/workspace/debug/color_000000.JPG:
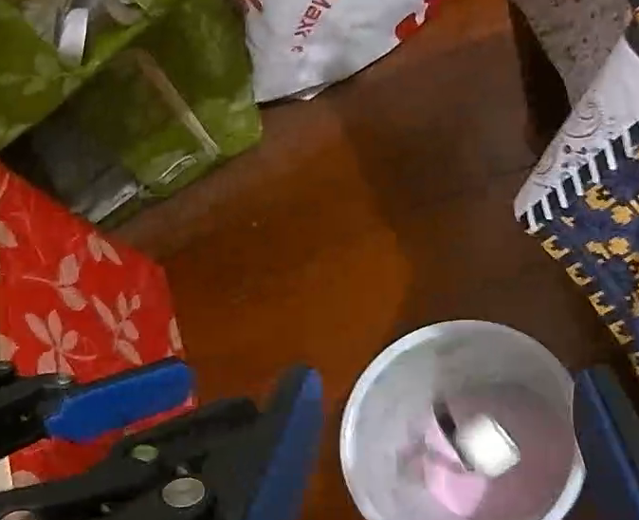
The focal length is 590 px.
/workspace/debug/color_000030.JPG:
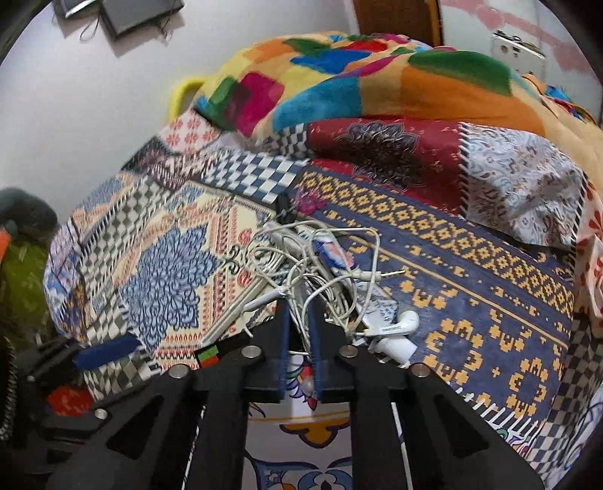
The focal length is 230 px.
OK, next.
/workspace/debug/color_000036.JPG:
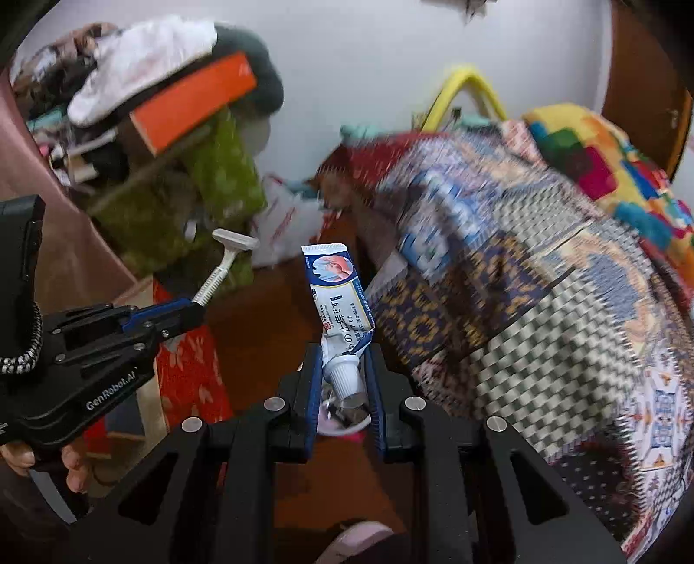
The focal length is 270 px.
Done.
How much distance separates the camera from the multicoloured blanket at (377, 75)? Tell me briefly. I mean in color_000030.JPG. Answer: Maybe 8.3 in.
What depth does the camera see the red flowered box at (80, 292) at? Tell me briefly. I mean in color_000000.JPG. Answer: It's 23.5 in away.
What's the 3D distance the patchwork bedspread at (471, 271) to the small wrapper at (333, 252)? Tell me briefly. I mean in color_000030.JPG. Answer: Close to 4.0 in.
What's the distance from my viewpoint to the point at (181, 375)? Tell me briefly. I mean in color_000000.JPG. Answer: Close to 8.0 in.
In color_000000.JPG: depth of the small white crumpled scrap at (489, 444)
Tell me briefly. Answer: Its depth is about 20.7 in.
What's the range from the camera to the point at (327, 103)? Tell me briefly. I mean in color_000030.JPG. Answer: 10.7 in from the camera.
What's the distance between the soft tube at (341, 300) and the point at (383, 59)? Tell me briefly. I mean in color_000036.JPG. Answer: Best guess: 44.8 in.
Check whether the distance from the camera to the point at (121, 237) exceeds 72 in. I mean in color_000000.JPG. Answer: no
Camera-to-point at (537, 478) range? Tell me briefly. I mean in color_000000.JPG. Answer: Approximately 19.8 in.
